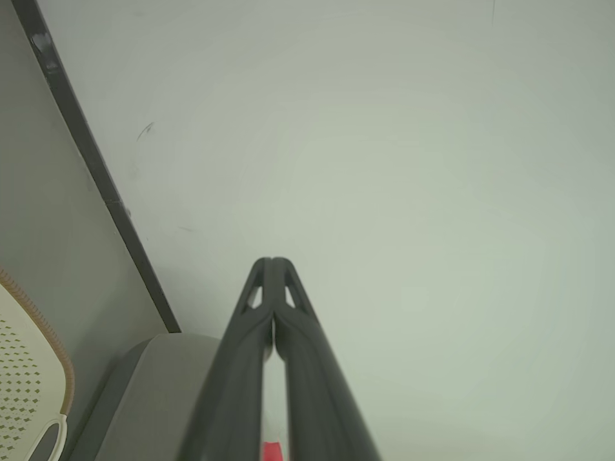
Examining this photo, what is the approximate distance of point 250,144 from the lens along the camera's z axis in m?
0.47

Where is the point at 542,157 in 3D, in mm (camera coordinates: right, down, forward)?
(315, -98, 444)

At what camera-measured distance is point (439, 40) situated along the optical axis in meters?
0.39

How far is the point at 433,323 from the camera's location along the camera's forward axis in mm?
603

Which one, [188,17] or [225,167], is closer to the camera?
[188,17]

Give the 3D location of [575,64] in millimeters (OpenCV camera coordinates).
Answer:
(322, -200, 395)

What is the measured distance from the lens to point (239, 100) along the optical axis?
44.2cm

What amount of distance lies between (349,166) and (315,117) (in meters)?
0.09

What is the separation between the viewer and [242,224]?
54.0 centimetres

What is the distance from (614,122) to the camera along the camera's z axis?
16.62 inches

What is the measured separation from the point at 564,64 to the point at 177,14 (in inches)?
19.17

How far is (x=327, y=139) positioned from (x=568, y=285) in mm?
472

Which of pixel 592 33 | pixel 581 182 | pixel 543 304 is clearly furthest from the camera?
pixel 543 304

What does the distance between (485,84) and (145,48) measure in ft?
1.49

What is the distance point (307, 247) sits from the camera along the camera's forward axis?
1.805 ft

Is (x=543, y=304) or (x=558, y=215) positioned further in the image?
(x=543, y=304)

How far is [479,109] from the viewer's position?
0.42 meters

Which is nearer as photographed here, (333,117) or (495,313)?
(333,117)

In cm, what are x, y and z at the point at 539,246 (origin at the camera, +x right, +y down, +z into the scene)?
(35.7, 2.5, 50.5)

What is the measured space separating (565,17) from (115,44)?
571mm

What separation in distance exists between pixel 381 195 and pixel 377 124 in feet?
0.33

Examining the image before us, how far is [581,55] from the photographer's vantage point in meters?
0.39

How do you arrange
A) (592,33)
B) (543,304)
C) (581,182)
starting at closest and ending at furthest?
(592,33)
(581,182)
(543,304)
